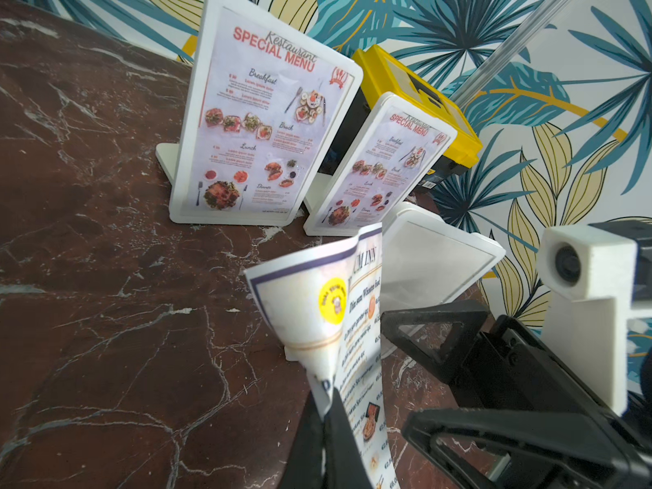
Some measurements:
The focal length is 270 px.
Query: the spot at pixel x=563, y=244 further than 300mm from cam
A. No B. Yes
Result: A
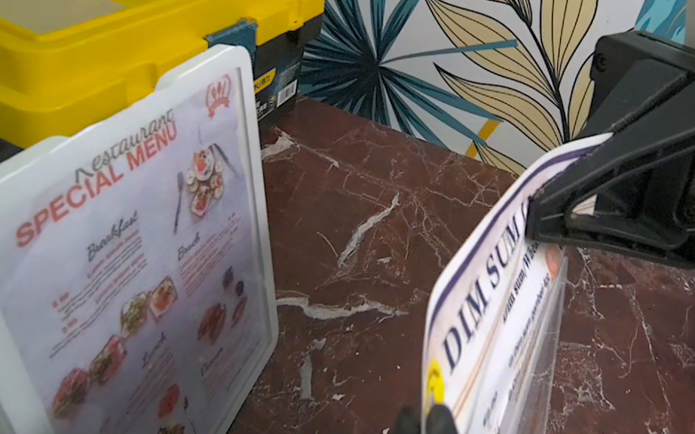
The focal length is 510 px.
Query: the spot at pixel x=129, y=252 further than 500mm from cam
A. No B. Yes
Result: A
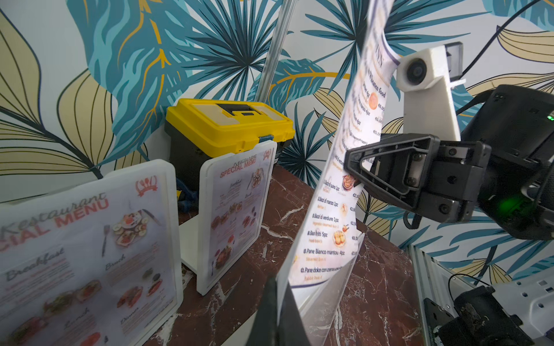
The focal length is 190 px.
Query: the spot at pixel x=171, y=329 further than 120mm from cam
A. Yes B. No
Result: A
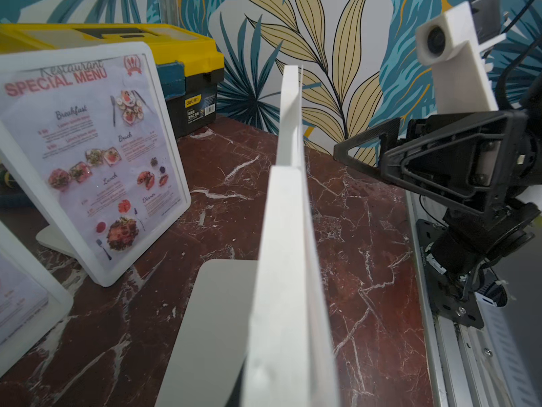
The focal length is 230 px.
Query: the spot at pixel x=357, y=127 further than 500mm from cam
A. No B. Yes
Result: B
